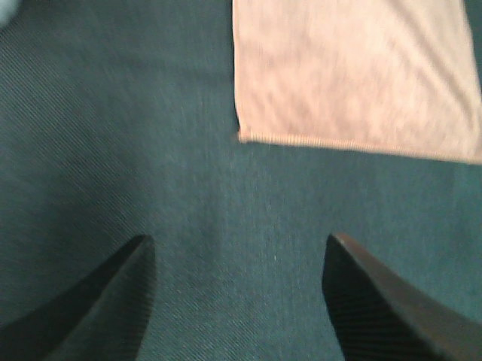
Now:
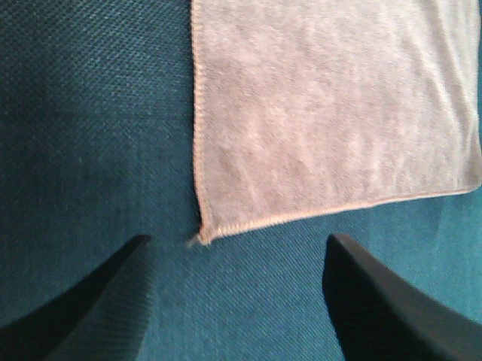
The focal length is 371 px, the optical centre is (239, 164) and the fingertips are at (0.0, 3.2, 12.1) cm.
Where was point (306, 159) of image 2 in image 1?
[312, 106]
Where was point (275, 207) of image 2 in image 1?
[290, 130]
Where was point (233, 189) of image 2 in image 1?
[261, 114]
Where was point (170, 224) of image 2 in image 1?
[221, 126]
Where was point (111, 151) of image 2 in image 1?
[184, 87]
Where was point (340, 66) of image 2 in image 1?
[336, 54]
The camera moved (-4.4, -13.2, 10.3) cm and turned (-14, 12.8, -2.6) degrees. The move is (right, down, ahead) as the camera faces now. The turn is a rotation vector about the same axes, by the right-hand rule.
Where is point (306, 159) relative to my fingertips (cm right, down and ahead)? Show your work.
In image 1: (312, 106)
Lens distortion: small
Corrected for the turn = (312, 106) rotated by (14, -12.8, 2.6) degrees = (235, 11)
Parallax in y = 11 − 159 = -148 px
Pixels from centre = 11 − 164 = -153 px
Depth = (focal length × move down − pixels from centre × move ahead) ÷ parallax = (371 × (-13.2) − (-153) × 10.3) ÷ (-148) = (-4897.2 − (-1575.9)) ÷ (-148) = -3321.3 ÷ (-148) = 22.4 cm
Right of the camera = (x − centre x) × depth ÷ focal length = (306 − 239) × 22.4 ÷ 371 = 4.0 cm
Down from the camera = (y − centre y) × depth ÷ focal length = (159 − 164) × 22.4 ÷ 371 = -0.3 cm
Offset = (right, down, depth) − fingertips = (4.0, -0.3, 22.4) − (0.0, 3.2, 12.1) = (4.0, -3.5, 10.3) cm
Would the fingertips close on that exact spot? no
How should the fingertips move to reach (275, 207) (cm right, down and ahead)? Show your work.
In image 1: (290, 130)
Lens distortion: small
Corrected for the turn = (290, 130) rotated by (14, -12.8, 2.6) degrees = (211, 35)
Parallax in y = 35 − 207 = -172 px
Pixels from centre = 35 − 164 = -129 px
Depth = (focal length × move down − pixels from centre × move ahead) ÷ parallax = (371 × (-13.2) − (-129) × 10.3) ÷ (-172) = (-4897.2 − (-1328.7)) ÷ (-172) = -3568.5 ÷ (-172) = 20.7 cm
Right of the camera = (x − centre x) × depth ÷ focal length = (275 − 239) × 20.7 ÷ 371 = 2.0 cm
Down from the camera = (y − centre y) × depth ÷ focal length = (207 − 164) × 20.7 ÷ 371 = 2.4 cm
Offset = (right, down, depth) − fingertips = (2.0, 2.4, 20.7) − (0.0, 3.2, 12.1) = (2.0, -0.8, 8.6) cm
Would the fingertips close on that exact spot? no
